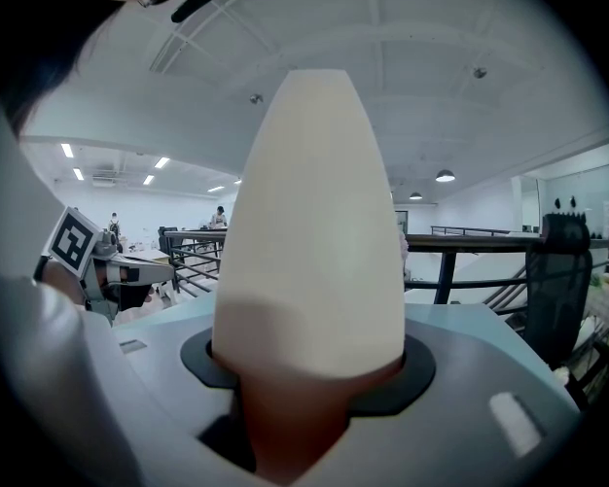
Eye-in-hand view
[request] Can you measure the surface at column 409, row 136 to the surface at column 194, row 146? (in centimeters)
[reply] 465.2 centimeters.
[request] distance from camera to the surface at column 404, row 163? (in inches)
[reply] 149.7 inches.
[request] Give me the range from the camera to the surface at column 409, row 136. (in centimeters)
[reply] 264.2 centimeters.
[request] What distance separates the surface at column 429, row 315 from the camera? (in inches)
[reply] 15.3 inches.
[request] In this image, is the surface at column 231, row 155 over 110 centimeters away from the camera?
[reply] Yes.
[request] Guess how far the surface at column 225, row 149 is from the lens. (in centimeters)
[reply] 230.7 centimeters.
